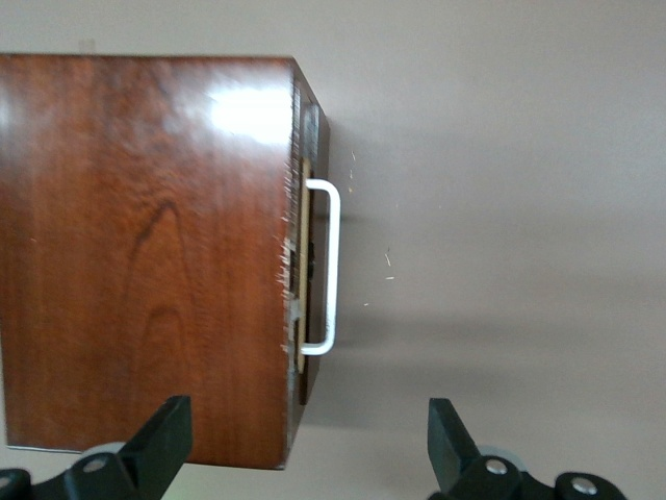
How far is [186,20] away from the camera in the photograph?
51.2 centimetres

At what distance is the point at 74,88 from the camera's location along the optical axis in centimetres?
32.0

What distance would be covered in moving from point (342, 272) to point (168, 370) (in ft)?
0.837

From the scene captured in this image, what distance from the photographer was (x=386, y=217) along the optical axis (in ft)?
1.710

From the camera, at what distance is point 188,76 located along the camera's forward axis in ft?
1.026

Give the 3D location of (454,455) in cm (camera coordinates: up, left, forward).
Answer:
(-5.7, -3.3, 11.3)

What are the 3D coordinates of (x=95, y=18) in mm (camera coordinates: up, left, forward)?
(309, 315, 523)

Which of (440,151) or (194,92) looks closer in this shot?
(194,92)

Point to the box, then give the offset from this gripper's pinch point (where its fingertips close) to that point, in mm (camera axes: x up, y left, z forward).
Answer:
[147,251], offset (65, 146, 169)

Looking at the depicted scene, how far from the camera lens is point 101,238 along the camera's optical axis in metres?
0.334

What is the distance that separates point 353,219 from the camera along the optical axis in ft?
1.721

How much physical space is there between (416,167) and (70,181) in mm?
372

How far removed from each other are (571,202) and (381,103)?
0.881 feet

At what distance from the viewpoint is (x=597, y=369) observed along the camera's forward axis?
0.525 m

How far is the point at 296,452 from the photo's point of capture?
57.2 cm

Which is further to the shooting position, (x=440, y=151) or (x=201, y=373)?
(x=440, y=151)

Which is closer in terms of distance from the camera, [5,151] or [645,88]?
[5,151]

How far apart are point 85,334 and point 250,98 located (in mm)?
245
